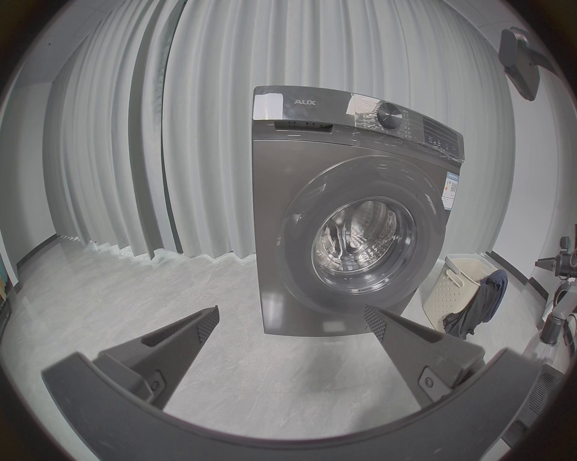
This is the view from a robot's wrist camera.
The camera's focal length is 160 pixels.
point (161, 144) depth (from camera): 72.2 cm
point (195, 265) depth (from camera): 100.6 cm
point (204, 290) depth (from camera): 81.0 cm
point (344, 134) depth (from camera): 28.5 cm
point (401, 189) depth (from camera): 30.3 cm
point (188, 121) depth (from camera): 69.8 cm
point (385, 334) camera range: 7.0 cm
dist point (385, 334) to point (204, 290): 96.2 cm
